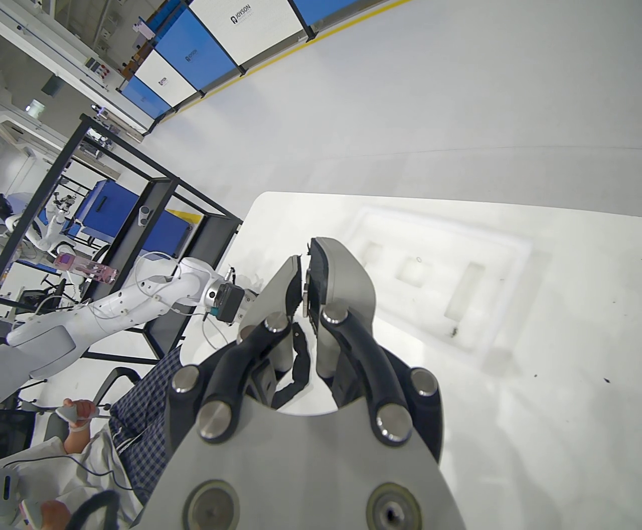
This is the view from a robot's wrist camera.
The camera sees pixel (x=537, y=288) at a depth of 33.6 centimetres.
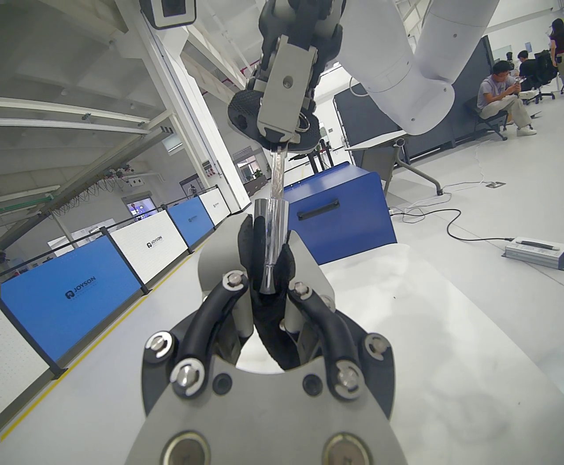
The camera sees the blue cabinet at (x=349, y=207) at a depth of 66.9 centimetres.
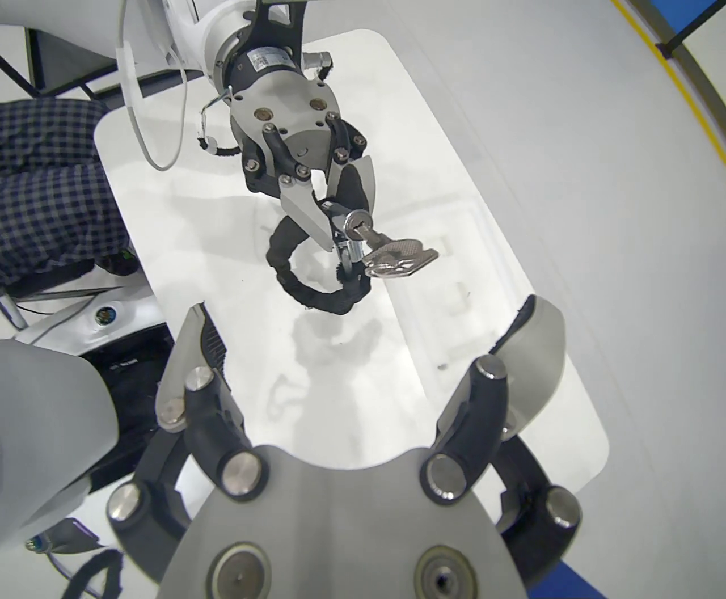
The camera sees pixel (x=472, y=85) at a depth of 125.3 centimetres.
